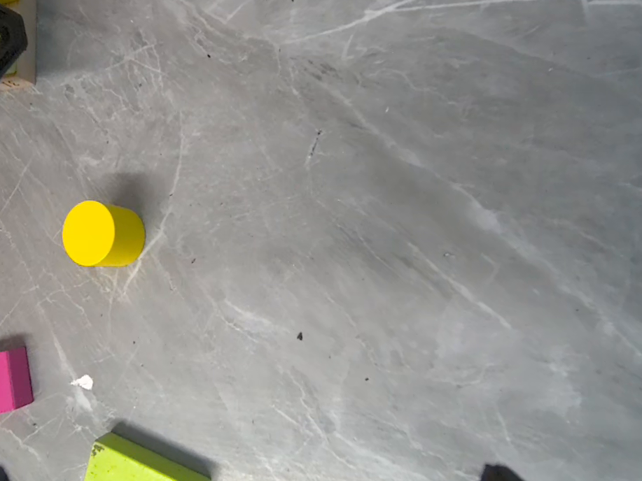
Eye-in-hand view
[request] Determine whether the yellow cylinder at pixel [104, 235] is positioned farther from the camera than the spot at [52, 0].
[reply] No
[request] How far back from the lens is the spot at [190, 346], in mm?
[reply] 236mm
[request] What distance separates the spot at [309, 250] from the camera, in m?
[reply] 0.231m
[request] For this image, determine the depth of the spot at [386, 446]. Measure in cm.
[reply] 22.2cm
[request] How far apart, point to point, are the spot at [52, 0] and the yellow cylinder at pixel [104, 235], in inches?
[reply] 6.0in
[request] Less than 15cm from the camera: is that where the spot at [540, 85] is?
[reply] No
